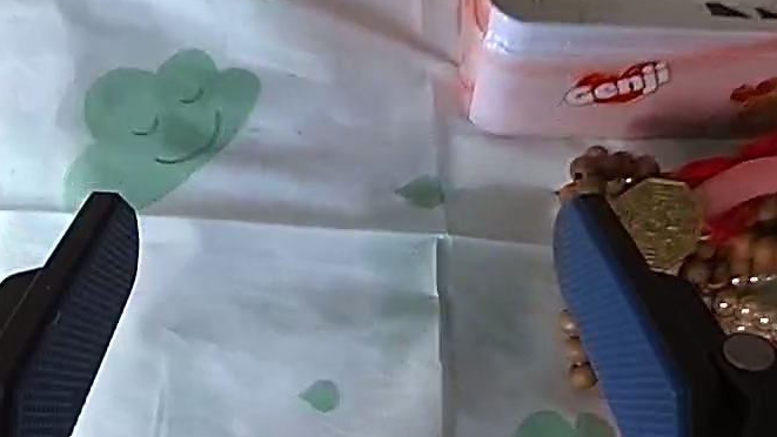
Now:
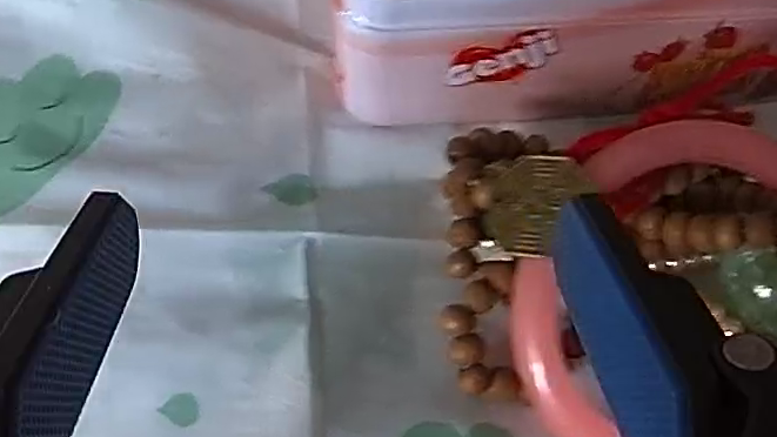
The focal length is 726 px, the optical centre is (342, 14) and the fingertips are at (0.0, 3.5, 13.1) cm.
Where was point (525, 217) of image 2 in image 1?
[642, 234]
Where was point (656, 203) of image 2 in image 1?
[751, 227]
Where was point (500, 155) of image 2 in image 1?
[616, 174]
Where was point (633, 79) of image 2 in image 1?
[729, 108]
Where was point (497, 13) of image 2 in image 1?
[618, 43]
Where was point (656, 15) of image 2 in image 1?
[754, 53]
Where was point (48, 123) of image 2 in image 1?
[188, 117]
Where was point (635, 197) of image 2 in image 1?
[735, 222]
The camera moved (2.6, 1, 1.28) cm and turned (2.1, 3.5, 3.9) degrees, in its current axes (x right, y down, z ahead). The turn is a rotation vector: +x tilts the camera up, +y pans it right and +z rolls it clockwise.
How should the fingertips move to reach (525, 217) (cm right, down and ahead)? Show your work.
Same point in image 1: (642, 234)
Lens distortion: too large to triangulate
Depth by eye ≈ 14.0 cm
Right of the camera ≈ 3.7 cm
Down from the camera ≈ 4.1 cm
From the fingertips = (right, down, depth) - fingertips = (3.7, 4.1, 14.0) - (0.0, 3.5, 13.1) = (3.7, 0.6, 0.9) cm
Would closing now pinch that exact spot? maybe
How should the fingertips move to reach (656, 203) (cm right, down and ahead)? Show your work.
Same point in image 1: (751, 227)
Lens distortion: too large to triangulate
Depth by eye ≈ 14.1 cm
Right of the camera ≈ 6.7 cm
Down from the camera ≈ 4.0 cm
From the fingertips = (right, down, depth) - fingertips = (6.7, 4.0, 14.1) - (0.0, 3.5, 13.1) = (6.7, 0.5, 1.0) cm
Would closing now pinch that exact spot? no
